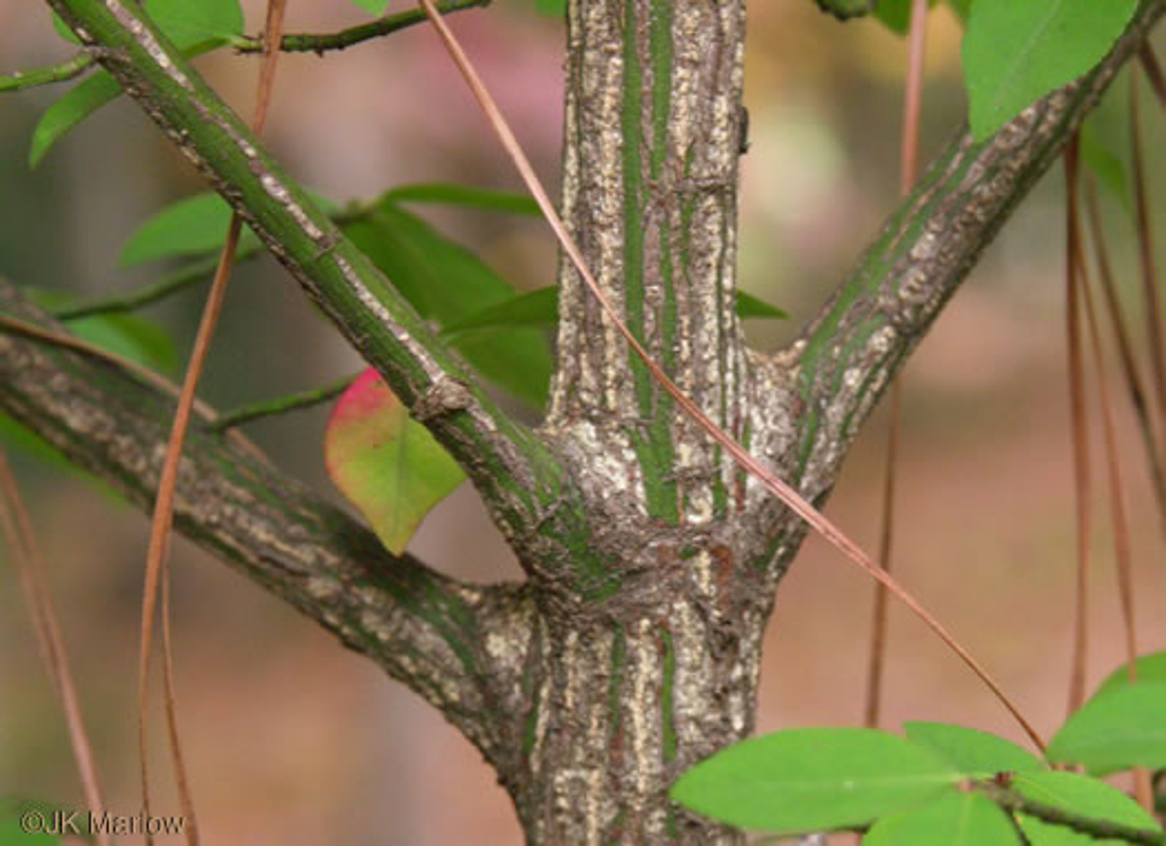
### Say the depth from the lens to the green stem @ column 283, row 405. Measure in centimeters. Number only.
32.8

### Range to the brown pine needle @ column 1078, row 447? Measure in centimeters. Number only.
35.9

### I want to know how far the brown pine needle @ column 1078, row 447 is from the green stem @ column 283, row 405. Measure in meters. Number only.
0.146

